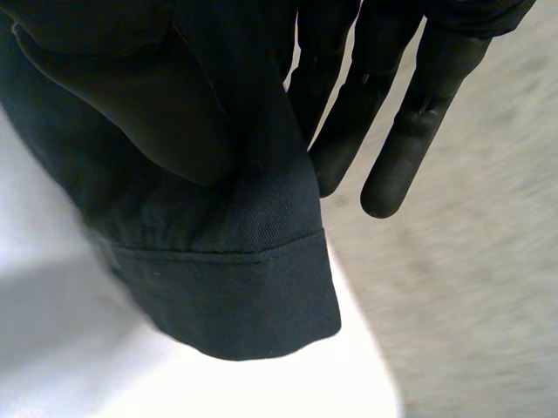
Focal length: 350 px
Which of point [338, 388] and point [353, 258] is at the greater distance from the camera?

point [353, 258]

What's the distance to point [439, 368] from the camera position?

669 millimeters

What is the depth value of point [450, 374]?

660 millimeters

Which of these two is further from the camera: point [265, 380], point [125, 372]?

point [265, 380]

Taking depth into account, what's the distance between point [105, 309] and point [439, 368]?

642 millimeters

Report the depth value at point [105, 309].

297 millimeters

How far apart, point to point, are point [353, 258] and point [265, 380]?

373 millimeters

